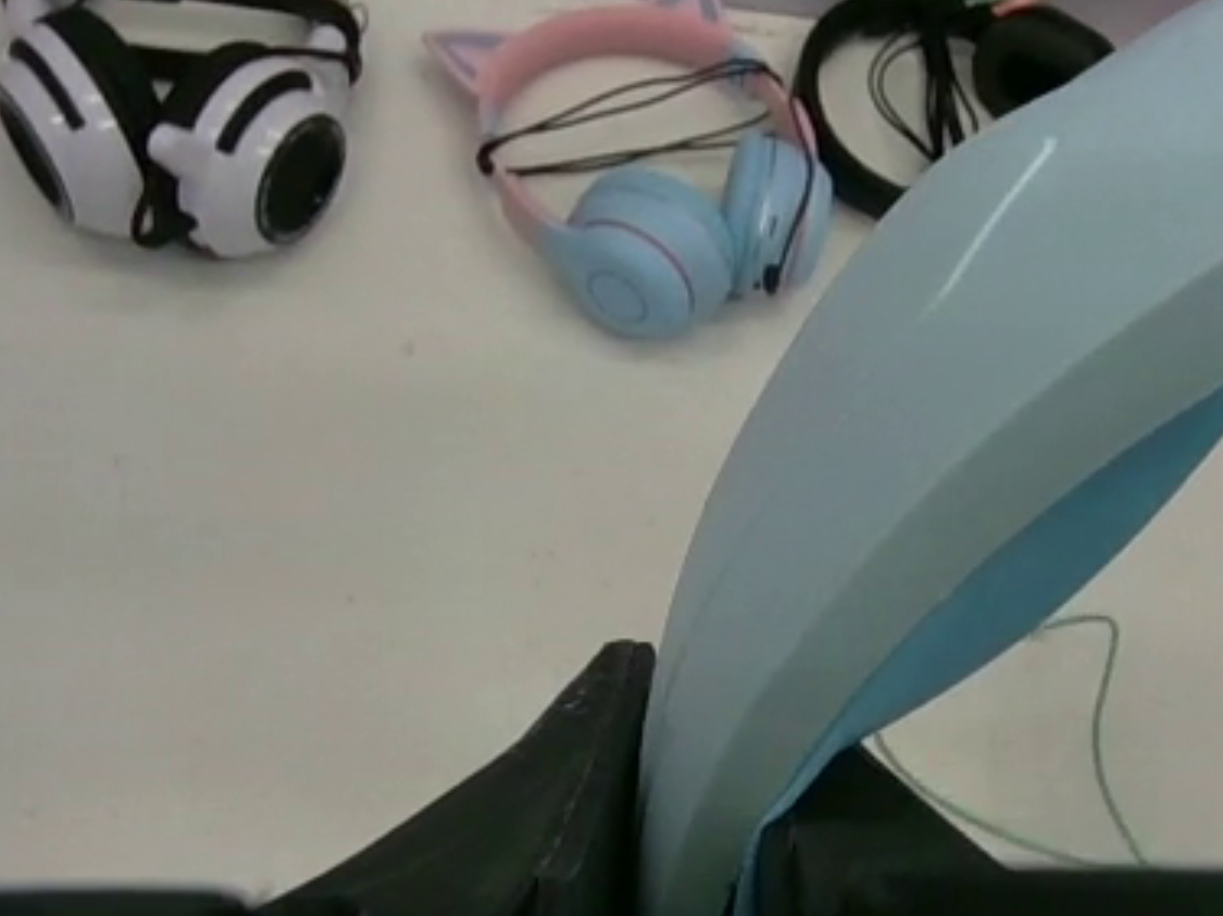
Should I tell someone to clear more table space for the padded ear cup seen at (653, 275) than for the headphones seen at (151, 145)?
no
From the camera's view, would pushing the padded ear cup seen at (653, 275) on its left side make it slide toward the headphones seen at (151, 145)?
no
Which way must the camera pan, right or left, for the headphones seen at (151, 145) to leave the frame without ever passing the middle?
right
